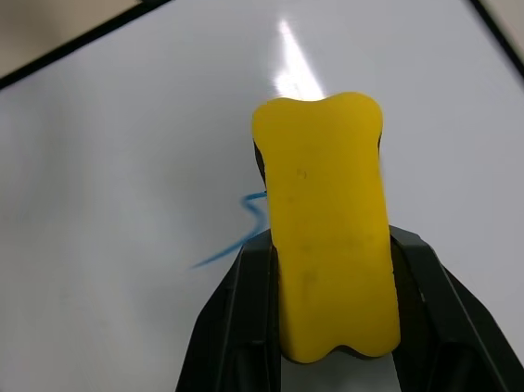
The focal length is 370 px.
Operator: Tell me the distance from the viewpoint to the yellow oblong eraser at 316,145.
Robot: 9.0 cm
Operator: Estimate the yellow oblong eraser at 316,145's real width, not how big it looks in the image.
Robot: 2.7 cm
